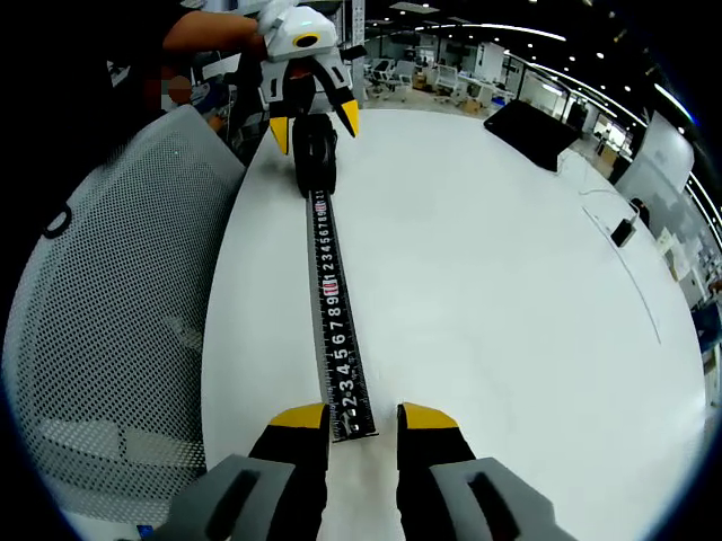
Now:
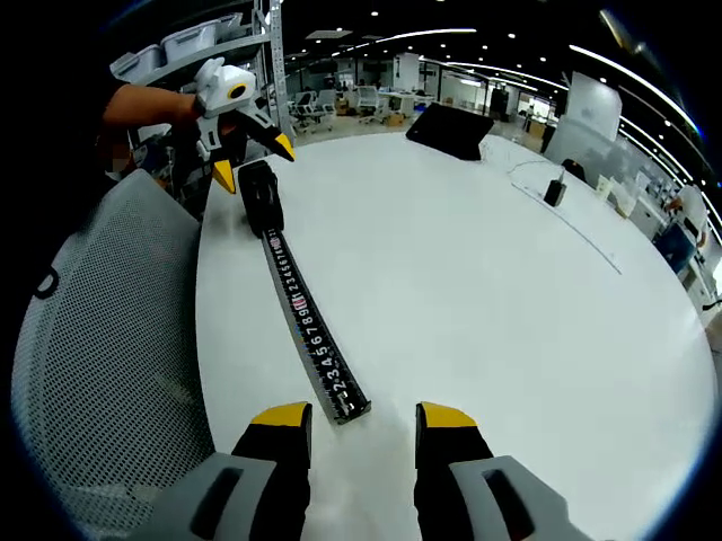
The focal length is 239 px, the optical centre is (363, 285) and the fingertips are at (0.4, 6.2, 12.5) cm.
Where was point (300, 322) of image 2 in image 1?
[325, 312]
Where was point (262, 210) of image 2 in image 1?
[313, 168]
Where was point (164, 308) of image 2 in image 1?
[184, 256]
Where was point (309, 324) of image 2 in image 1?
[335, 316]
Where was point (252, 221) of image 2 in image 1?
[300, 179]
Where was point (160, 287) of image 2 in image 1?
[185, 232]
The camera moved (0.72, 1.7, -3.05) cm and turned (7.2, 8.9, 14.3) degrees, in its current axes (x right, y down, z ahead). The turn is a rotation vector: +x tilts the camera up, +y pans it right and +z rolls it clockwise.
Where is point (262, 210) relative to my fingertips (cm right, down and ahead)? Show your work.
In image 1: (313, 168)
Lens distortion: too large to triangulate
Depth by eye ≈ 26.6 cm
Right of the camera ≈ -12.5 cm
Down from the camera ≈ -9.3 cm
From the fingertips = (right, down, depth) − fingertips = (-12.5, -9.3, 26.6) − (0.4, 6.2, 12.5) = (-12.9, -15.5, 14.1) cm
If I closed now, would that point be between the fingertips? no
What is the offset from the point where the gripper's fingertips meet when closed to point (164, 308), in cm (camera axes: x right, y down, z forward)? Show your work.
In image 1: (184, 256)
Lens distortion: too large to triangulate
Depth by eye ≈ 19.8 cm
Right of the camera ≈ -22.3 cm
Down from the camera ≈ 2.6 cm
From the fingertips = (right, down, depth) − fingertips = (-22.3, 2.6, 19.8) − (0.4, 6.2, 12.5) = (-22.7, -3.6, 7.3) cm
If I closed now, would that point be between the fingertips? no
